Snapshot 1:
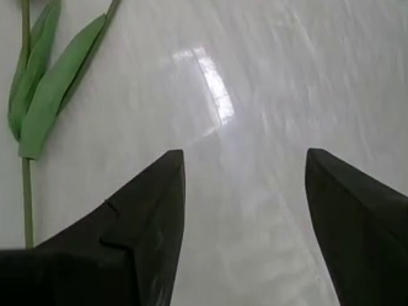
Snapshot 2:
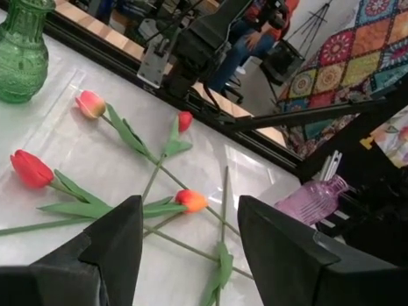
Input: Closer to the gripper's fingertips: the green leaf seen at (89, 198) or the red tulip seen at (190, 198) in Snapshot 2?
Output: The green leaf
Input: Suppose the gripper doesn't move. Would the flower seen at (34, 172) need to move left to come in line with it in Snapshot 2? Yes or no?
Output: No
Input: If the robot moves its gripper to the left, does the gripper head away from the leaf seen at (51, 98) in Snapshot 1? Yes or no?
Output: No
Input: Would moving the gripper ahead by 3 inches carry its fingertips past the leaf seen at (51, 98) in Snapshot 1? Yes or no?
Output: No
